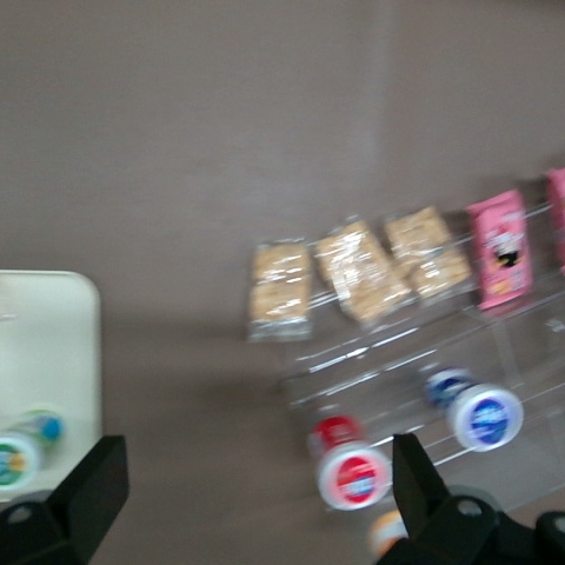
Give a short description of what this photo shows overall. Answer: A slightly blurry view looks down on a grey-brown surface with a clear plastic rack holding packaged snacks and small round containers. A white tray with another container sits at the left. Black gripper parts show along the bottom edge.
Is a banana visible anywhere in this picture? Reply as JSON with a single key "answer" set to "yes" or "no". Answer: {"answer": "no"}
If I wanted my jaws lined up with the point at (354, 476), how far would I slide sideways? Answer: 6.2 cm to the right
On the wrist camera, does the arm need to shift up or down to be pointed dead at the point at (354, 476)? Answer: down
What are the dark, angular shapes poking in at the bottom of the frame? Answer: Parts of a gripper
